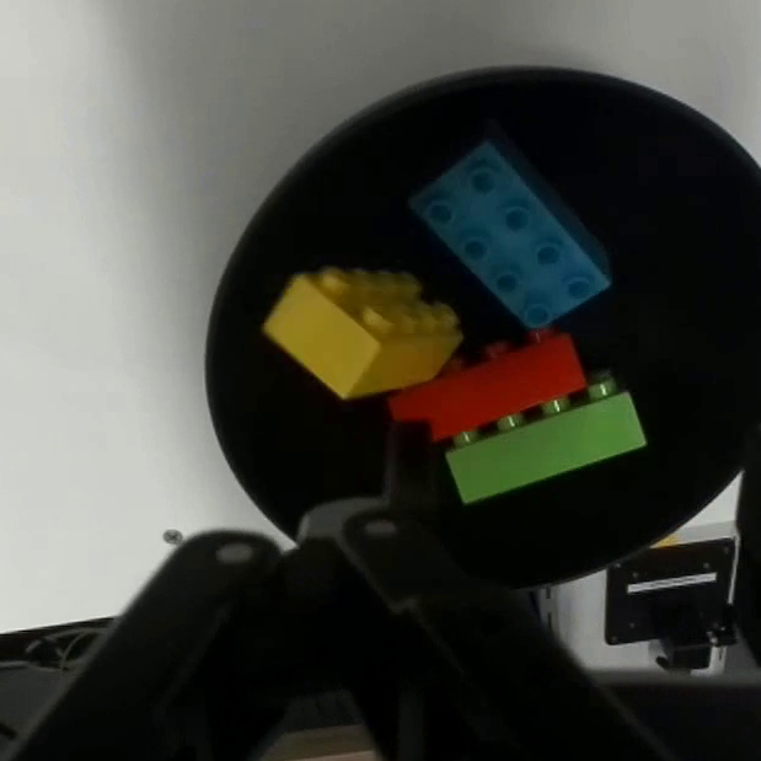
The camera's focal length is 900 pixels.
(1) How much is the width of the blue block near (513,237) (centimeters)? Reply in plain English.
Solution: The width across the blue block near (513,237) works out to 3.2 centimeters.
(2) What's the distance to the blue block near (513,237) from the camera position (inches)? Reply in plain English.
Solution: The blue block near (513,237) sits 10.3 inches from the camera.
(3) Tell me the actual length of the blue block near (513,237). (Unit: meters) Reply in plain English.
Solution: The length of the blue block near (513,237) is about 0.058 meters.
